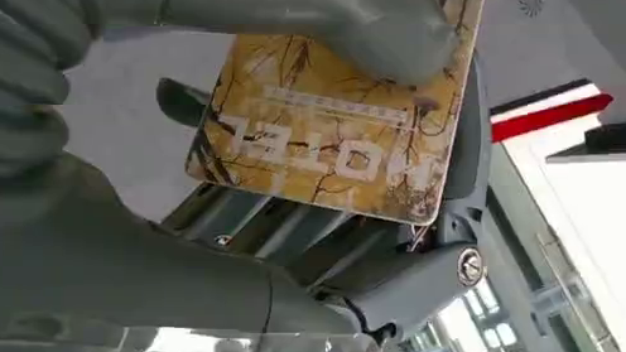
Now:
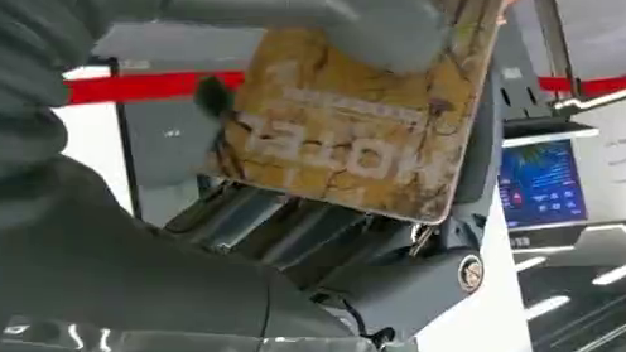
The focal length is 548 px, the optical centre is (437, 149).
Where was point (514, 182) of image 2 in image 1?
out of view
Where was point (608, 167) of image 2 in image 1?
out of view
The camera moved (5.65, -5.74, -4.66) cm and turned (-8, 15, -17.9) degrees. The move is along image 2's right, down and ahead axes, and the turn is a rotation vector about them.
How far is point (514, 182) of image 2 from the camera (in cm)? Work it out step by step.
Same point in image 1: out of view, so can't triangulate
Estimated depth: about 838.7 cm
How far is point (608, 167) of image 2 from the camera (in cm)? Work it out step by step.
Same point in image 1: out of view, so can't triangulate
Estimated depth: about 778.1 cm
